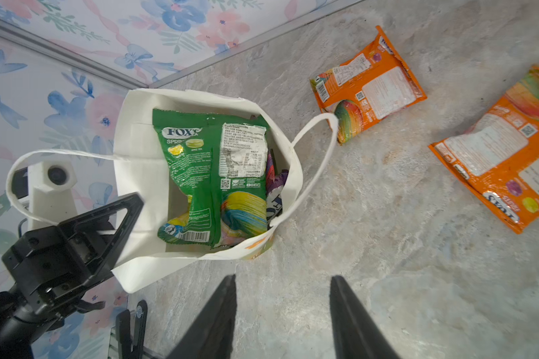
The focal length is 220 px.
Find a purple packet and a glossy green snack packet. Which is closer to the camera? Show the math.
Purple packet: pixel (278, 182), depth ≈ 27.4 cm
Glossy green snack packet: pixel (205, 175), depth ≈ 23.9 cm
Comparison: 23.9 < 27.4
Closer to the camera: glossy green snack packet
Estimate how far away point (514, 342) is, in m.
0.27
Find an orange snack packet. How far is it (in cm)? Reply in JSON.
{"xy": [534, 147], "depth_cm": 25.5}
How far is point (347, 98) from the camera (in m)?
0.38
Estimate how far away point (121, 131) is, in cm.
24.8
